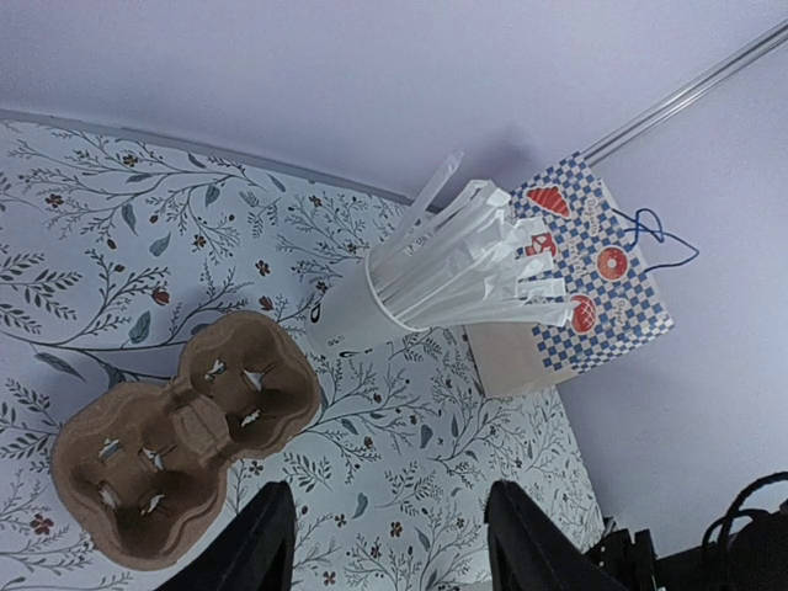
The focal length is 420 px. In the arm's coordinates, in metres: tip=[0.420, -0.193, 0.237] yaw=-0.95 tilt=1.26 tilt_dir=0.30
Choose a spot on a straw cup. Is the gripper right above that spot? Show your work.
Straw cup: pixel (351, 314)
Spot straight below the gripper: (167, 522)
Offset right in the picture: about 0.104 m
Offset up in the picture: about 0.191 m
Picture right, in the arm's axes = (cos(yaw), sin(yaw)) = (cos(-0.95), sin(-0.95)) = (0.582, -0.813)
Picture up, in the arm's axes = (-sin(yaw), cos(yaw)) = (0.813, 0.582)
Move = offset right * picture right + offset up * picture up = 0.104 * (0.582, -0.813) + 0.191 * (0.813, 0.582) = (0.216, 0.027) m
Goal = tip + move = (0.420, -0.193) + (0.216, 0.027) = (0.636, -0.166) m
Length of the move = sqrt(0.216^2 + 0.027^2) = 0.218 m
Lined up (within 0.02 m)? 0.218 >= 0.02, so no
